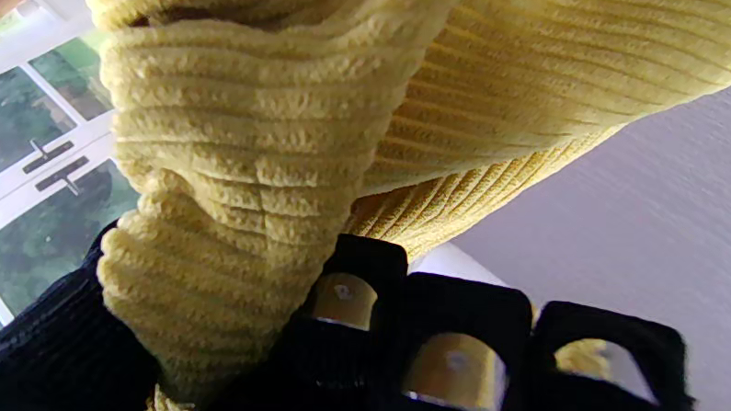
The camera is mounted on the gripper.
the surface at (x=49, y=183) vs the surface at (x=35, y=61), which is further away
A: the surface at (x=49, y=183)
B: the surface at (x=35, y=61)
B
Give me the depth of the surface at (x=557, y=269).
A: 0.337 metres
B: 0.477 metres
B
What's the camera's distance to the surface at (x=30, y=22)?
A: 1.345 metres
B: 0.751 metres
B
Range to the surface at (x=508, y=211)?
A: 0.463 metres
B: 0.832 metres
A
